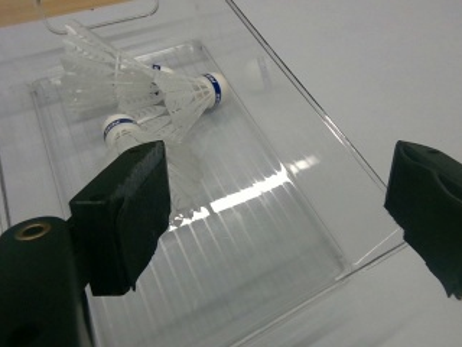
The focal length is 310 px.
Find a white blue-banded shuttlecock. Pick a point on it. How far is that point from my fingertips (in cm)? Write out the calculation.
Where the fingertips would meet: at (270, 160), depth ≈ 10.8 cm
White blue-banded shuttlecock: at (107, 80), depth ≈ 22.1 cm
Ahead = object depth − fingertip depth = 22.1 − 10.8 = 11.3 cm
Right of the fingertips ≈ -11.0 cm
Down from the fingertips ≈ -6.1 cm
Straight-line distance = √(ahead² + right² + down²) = √(11.3² + (-11.0)² + (-6.1)²) = 16.9 cm
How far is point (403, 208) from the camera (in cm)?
9.5
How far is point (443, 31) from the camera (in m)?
0.36
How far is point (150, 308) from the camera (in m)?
0.18
